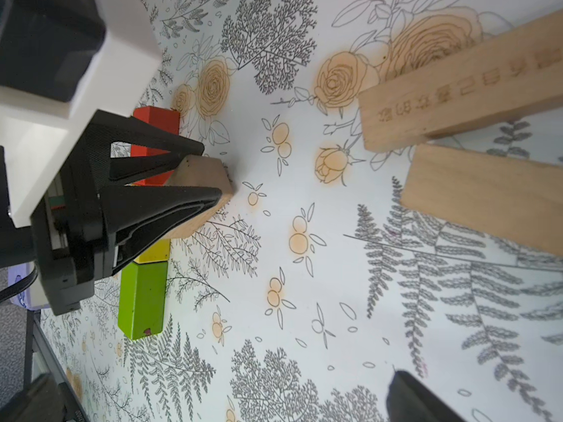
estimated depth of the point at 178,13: 272 millimetres
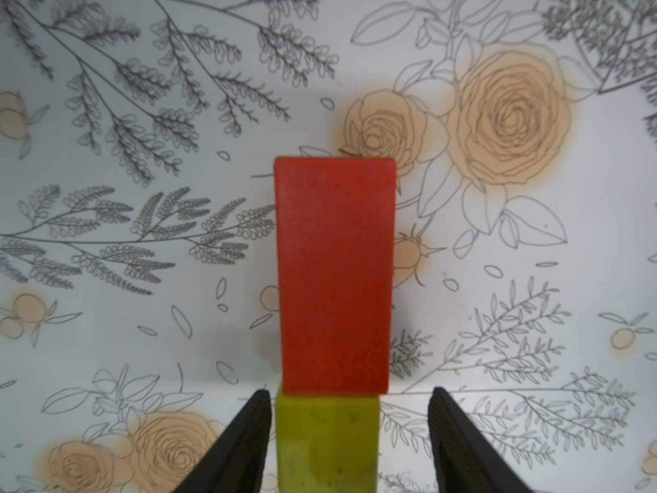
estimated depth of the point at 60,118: 96 millimetres
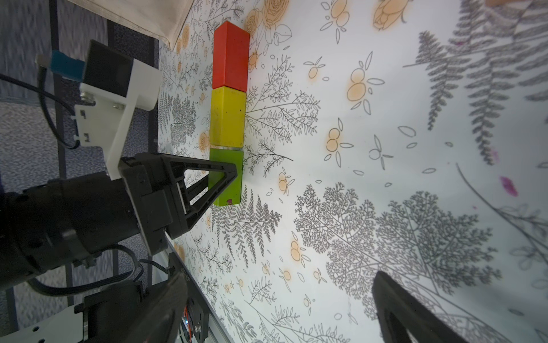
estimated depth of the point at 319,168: 154 millimetres
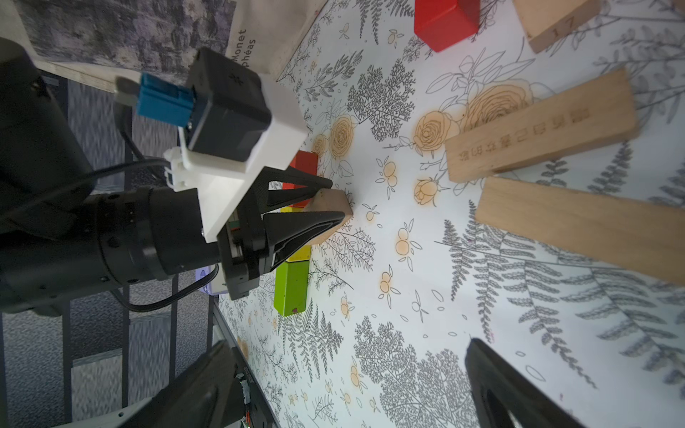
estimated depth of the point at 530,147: 116 millimetres
